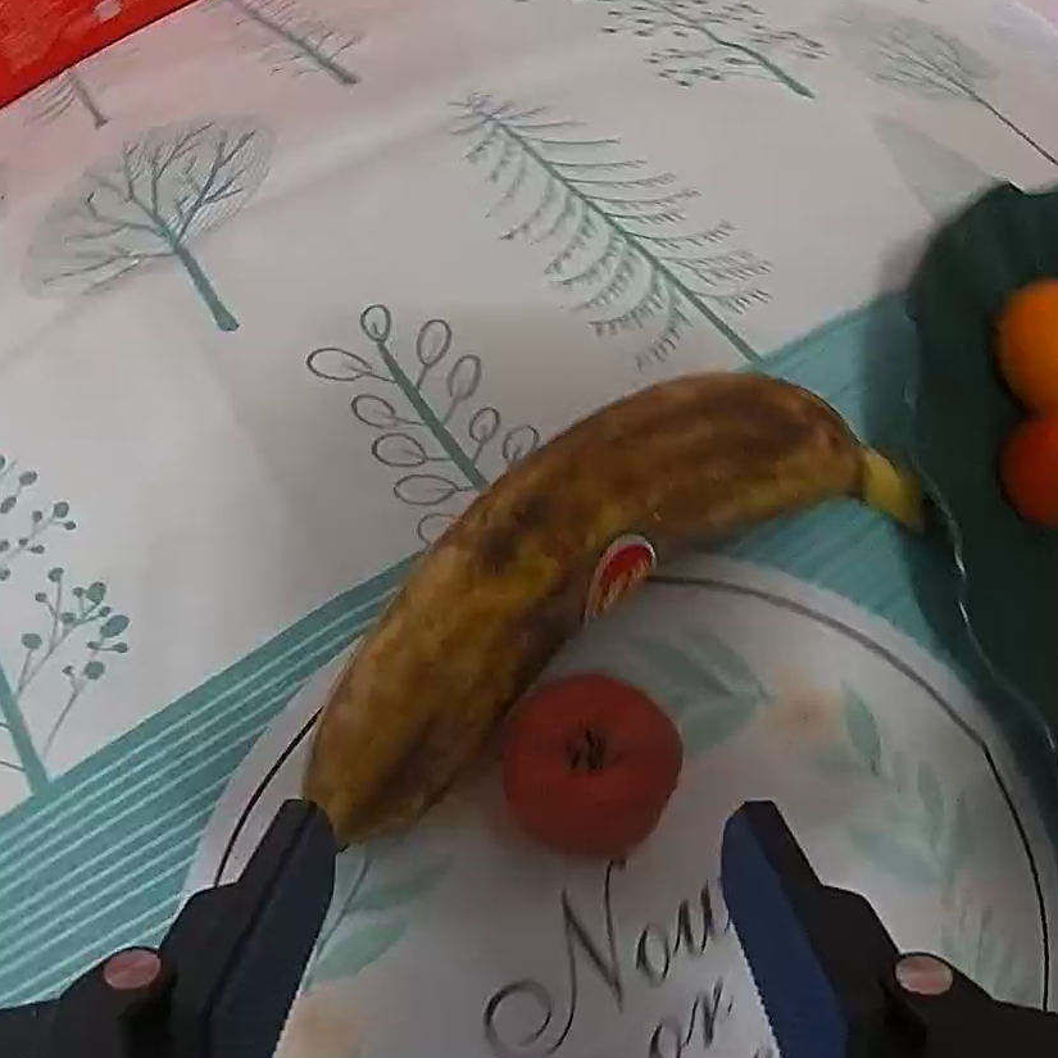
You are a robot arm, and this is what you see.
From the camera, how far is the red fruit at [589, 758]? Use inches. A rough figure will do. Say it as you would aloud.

five inches

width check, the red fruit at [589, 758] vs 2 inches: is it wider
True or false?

false

